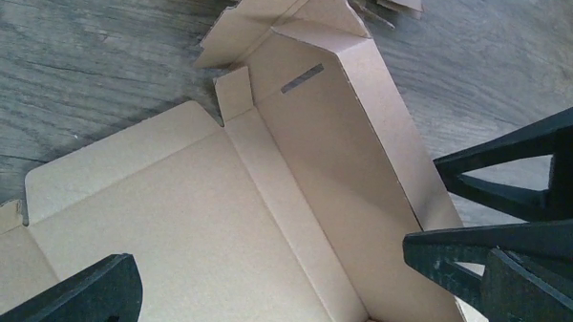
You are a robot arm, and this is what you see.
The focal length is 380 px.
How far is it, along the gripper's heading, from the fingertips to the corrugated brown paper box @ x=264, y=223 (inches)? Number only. 6.1
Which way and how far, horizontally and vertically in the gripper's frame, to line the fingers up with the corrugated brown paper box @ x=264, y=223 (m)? 0.034 left, 0.103 down
